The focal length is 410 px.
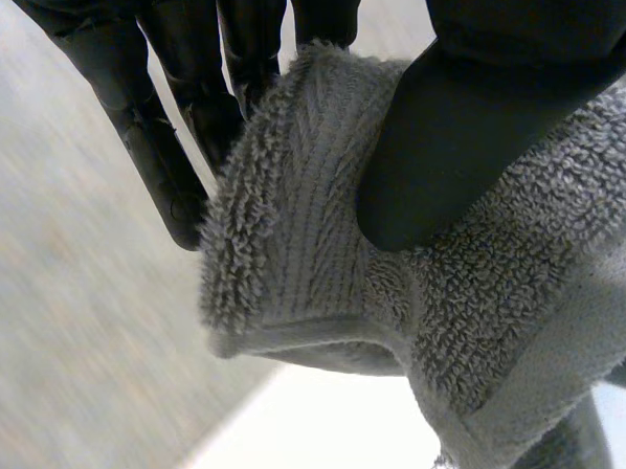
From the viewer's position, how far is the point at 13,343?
0.59 m

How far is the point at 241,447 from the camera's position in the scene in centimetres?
60.9

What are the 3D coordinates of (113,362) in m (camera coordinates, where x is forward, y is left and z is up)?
(0.631, 0.310, -0.199)

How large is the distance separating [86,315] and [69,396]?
4.74 inches

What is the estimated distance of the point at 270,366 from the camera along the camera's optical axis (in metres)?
0.72

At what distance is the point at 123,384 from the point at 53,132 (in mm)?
405

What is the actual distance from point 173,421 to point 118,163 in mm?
424

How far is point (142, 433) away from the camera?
63.8cm

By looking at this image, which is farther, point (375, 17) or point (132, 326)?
point (375, 17)

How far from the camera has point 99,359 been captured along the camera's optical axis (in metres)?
0.62

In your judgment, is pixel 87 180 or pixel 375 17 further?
pixel 375 17

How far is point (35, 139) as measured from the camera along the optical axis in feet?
2.02

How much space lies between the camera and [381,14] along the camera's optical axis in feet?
2.82

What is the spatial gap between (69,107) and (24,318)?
32.9 cm

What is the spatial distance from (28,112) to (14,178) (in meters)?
0.10

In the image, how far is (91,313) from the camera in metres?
0.63

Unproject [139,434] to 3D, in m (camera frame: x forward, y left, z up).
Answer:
(0.636, 0.272, -0.315)

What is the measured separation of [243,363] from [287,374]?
0.254 feet

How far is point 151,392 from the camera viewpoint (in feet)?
2.12

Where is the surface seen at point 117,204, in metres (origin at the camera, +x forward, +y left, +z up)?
(0.651, 0.311, 0.048)

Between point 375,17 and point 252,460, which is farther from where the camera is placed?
point 375,17
